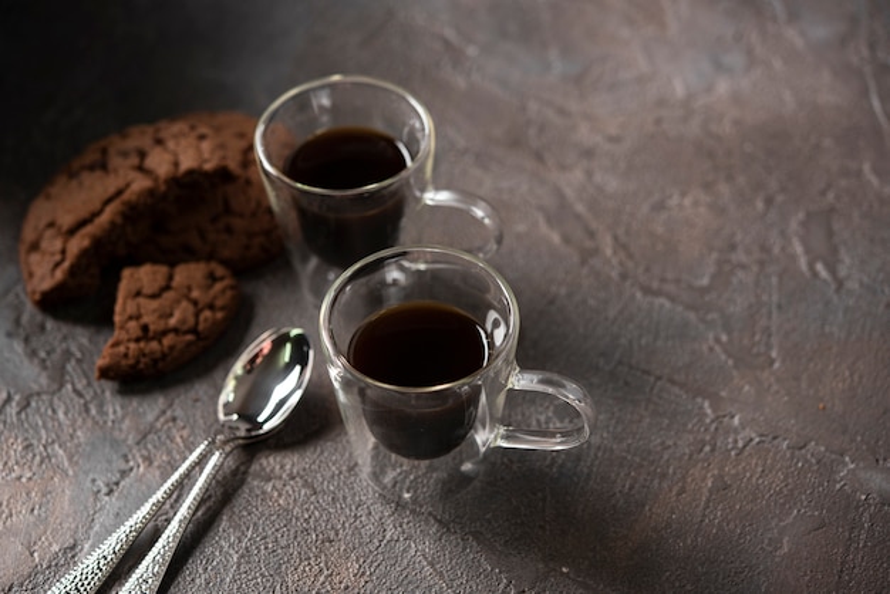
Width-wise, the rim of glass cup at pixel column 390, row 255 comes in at 61 millimetres.
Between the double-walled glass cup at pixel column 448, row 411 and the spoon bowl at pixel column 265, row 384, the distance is 77 millimetres.
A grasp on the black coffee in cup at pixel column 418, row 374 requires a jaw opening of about 48 millimetres.
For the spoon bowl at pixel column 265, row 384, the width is 25 millimetres.
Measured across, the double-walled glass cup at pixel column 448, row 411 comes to 62 millimetres.
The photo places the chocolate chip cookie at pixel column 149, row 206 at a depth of 557 millimetres.
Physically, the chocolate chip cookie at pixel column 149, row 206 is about 89 millimetres in length.
